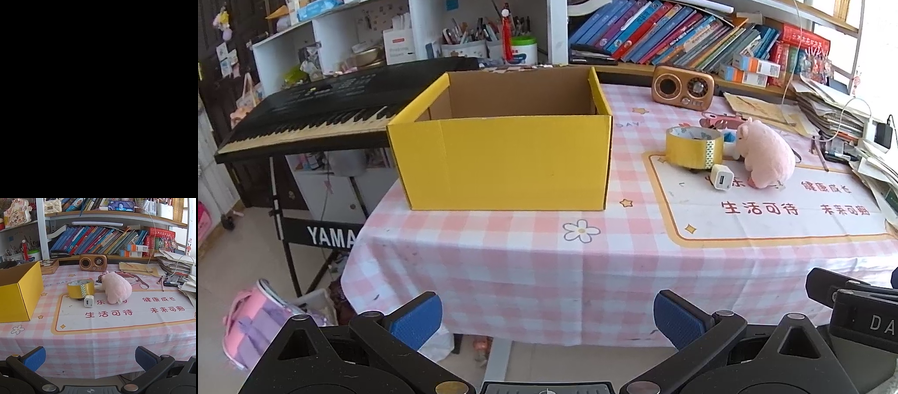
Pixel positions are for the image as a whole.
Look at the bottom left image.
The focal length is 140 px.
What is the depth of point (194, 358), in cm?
7.2
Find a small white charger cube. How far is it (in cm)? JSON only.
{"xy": [89, 303], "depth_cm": 40.5}
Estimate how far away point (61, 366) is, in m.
0.380
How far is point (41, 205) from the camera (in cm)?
56.4
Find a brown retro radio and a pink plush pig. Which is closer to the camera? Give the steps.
Brown retro radio: at (93, 262), depth ≈ 64.4 cm
Pink plush pig: at (116, 290), depth ≈ 38.8 cm
Depths: 38.8 < 64.4
Closer: pink plush pig
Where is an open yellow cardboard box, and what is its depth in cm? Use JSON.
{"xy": [2, 300], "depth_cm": 32.0}
